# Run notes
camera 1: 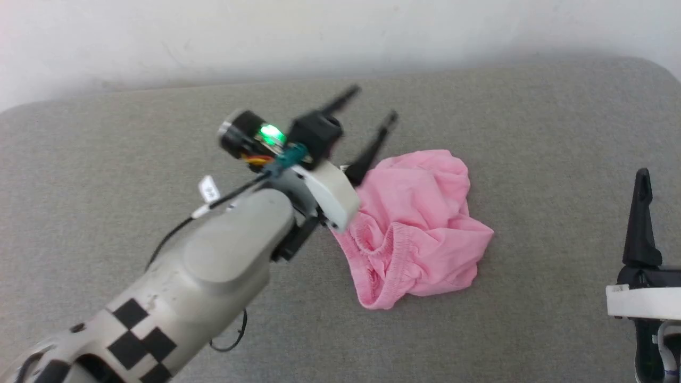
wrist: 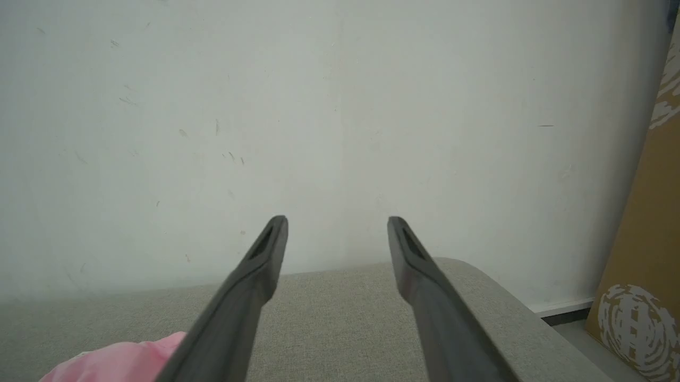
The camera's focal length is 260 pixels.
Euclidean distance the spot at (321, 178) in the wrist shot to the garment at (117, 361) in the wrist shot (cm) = 40
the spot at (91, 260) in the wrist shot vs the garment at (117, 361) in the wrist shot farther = spot at (91, 260) in the wrist shot
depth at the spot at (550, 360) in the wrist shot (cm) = 29
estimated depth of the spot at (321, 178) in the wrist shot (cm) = 54
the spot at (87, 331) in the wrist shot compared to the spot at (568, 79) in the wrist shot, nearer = spot at (87, 331) in the wrist shot
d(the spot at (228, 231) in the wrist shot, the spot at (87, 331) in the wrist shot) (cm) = 26
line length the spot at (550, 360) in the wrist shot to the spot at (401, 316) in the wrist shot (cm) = 17
